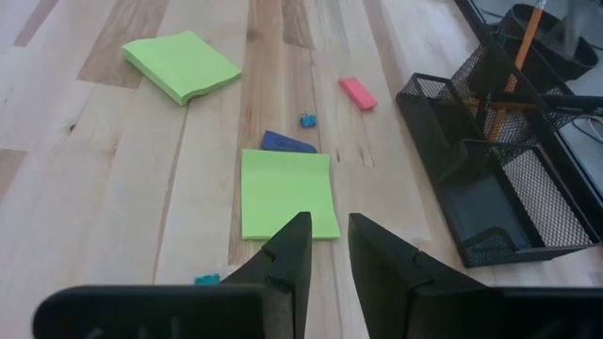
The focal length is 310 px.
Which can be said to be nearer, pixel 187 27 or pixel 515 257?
pixel 515 257

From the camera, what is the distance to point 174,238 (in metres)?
0.204

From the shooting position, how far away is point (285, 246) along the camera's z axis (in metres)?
0.076

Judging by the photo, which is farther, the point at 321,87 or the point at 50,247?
the point at 321,87

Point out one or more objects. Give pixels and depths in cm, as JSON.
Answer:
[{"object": "pink eraser", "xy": [358, 92], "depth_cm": 33.9}]

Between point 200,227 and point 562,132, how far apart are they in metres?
0.504

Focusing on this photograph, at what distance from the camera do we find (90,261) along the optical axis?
0.182 m

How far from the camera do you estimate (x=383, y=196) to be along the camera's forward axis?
0.278 metres

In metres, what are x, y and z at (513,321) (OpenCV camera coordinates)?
(0.025, 0.018, 0.036)

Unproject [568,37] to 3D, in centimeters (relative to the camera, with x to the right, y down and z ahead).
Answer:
(32.1, -16.4, 36.6)

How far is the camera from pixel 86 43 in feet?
0.884

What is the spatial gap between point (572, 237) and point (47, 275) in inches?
16.48

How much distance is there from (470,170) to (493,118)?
60mm

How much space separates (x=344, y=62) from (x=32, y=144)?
12.26 inches

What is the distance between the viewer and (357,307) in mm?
216

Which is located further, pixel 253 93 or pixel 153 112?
pixel 253 93

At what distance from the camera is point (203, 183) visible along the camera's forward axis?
232 millimetres

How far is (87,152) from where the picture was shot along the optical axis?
0.217 m
